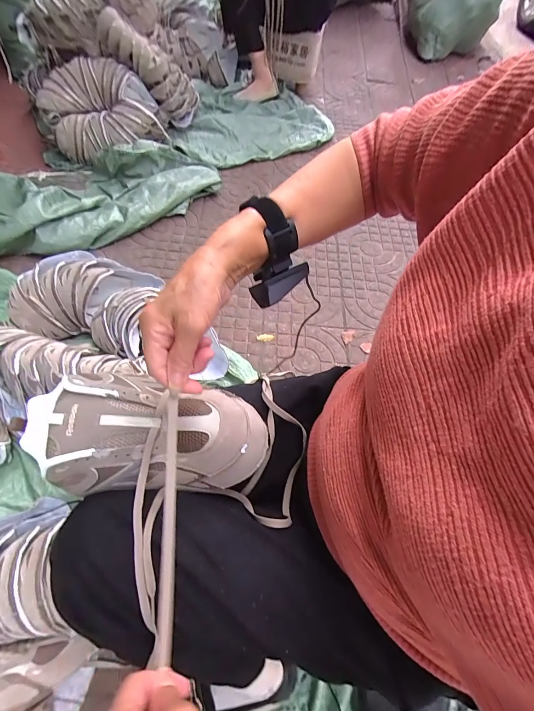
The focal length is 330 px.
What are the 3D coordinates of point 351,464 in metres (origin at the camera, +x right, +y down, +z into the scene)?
(0.073, 0.096, 0.284)

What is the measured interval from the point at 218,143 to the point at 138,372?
3.822ft

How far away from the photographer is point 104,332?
2.573 feet

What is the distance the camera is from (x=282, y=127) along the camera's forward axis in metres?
1.522

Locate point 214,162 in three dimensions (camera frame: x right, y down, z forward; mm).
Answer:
(-206, -742, 1298)

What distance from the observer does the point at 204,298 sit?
281 millimetres

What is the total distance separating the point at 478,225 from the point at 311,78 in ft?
6.504

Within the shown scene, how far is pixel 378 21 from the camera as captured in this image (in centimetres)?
202.0

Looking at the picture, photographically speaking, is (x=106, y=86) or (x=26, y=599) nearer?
(x=26, y=599)

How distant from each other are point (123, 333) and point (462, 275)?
0.711 metres

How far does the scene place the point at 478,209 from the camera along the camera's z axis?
20.8cm

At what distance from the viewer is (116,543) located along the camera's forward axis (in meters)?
0.306

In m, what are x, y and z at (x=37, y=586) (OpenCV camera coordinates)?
(-0.340, 0.343, 0.458)

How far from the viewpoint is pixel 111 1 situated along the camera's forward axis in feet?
3.215

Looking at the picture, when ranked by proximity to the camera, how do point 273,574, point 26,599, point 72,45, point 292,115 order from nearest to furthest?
point 273,574
point 26,599
point 72,45
point 292,115

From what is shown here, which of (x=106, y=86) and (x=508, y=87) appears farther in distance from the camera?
(x=106, y=86)

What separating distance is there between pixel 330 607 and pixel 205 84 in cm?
189.2

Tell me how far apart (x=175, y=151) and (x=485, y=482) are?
4.589 feet

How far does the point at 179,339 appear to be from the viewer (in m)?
0.281

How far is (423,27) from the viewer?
1776 mm

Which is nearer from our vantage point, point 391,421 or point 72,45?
point 391,421

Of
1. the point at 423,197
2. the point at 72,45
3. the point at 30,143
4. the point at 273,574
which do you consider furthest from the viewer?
the point at 30,143

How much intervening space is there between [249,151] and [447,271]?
1437 mm
